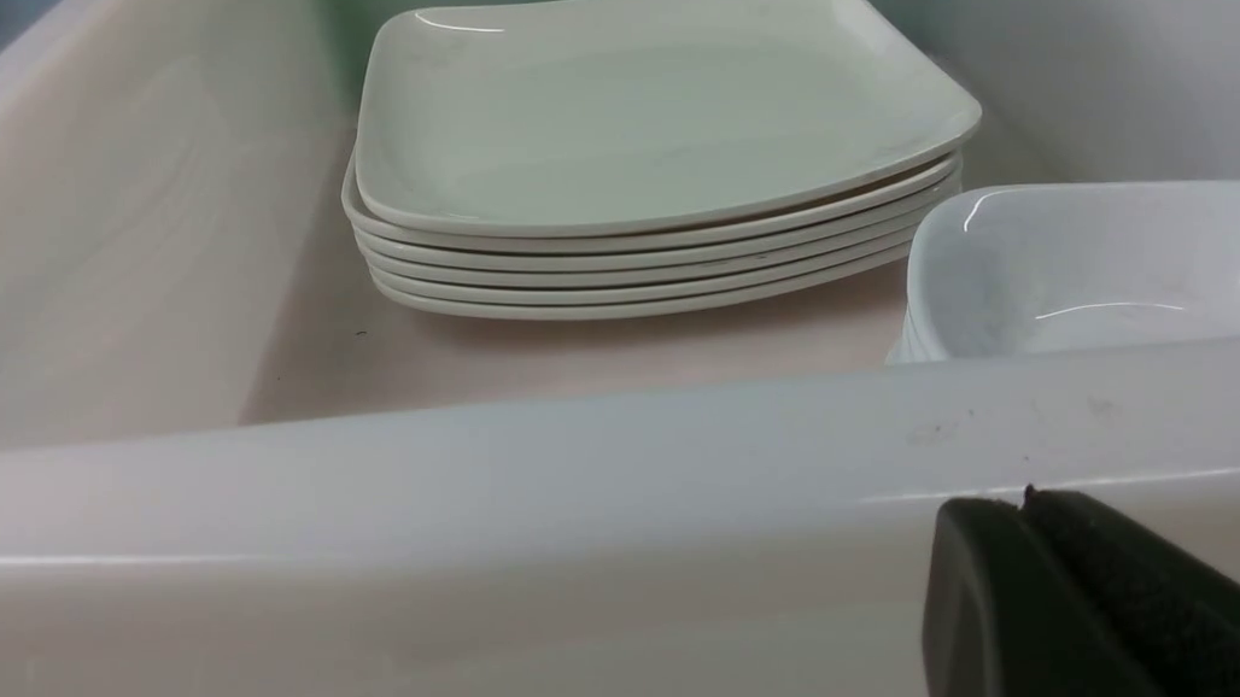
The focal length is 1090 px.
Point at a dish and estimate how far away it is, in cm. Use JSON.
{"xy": [703, 100], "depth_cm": 49.0}
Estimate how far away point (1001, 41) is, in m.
0.523
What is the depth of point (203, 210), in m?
0.390
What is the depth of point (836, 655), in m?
0.151
